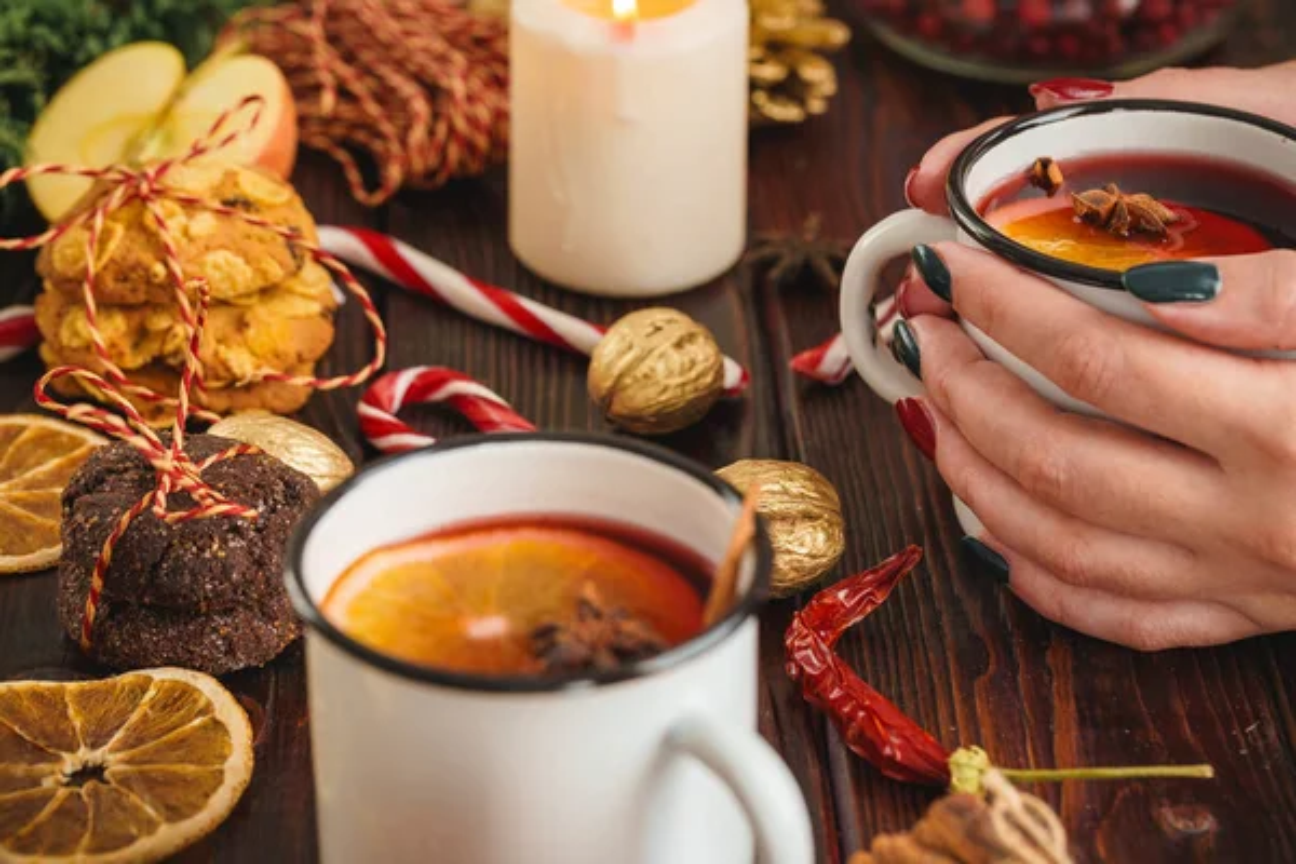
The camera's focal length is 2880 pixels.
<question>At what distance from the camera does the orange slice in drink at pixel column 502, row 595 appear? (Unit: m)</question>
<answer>0.556 m</answer>
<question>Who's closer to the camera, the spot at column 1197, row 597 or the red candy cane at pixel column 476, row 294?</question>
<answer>the spot at column 1197, row 597</answer>
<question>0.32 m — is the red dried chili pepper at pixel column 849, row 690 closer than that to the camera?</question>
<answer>no</answer>
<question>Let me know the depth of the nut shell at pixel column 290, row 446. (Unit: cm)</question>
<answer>69.1 cm</answer>
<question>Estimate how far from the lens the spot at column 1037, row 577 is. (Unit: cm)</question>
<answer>65.9 cm</answer>
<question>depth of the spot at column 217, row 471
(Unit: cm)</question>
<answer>65.0 cm</answer>
